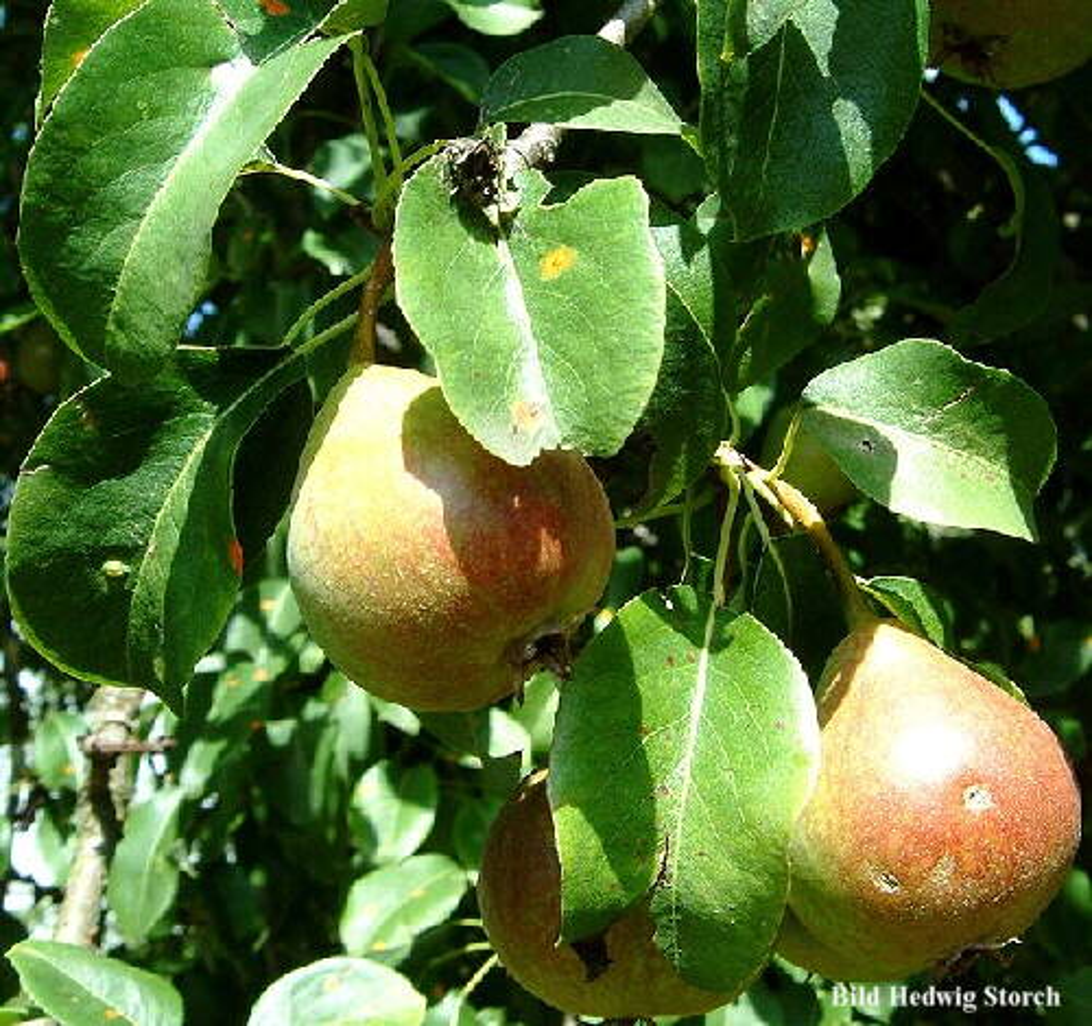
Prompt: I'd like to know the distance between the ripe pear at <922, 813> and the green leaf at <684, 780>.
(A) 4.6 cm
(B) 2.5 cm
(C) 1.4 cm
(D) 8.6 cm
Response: (A) 4.6 cm

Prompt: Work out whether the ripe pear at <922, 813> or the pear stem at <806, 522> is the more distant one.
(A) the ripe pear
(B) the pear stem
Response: (B) the pear stem

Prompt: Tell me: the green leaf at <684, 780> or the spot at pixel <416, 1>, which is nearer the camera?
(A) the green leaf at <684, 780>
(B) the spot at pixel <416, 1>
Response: (A) the green leaf at <684, 780>

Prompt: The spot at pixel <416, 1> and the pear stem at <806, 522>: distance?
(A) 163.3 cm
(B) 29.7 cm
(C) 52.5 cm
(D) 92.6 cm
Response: (B) 29.7 cm

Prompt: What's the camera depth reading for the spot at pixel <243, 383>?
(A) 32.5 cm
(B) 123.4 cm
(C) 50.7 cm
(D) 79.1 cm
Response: (C) 50.7 cm

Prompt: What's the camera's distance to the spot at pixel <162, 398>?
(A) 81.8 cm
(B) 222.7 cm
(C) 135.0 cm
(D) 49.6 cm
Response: (D) 49.6 cm

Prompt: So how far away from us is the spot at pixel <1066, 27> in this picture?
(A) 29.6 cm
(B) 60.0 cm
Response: (B) 60.0 cm

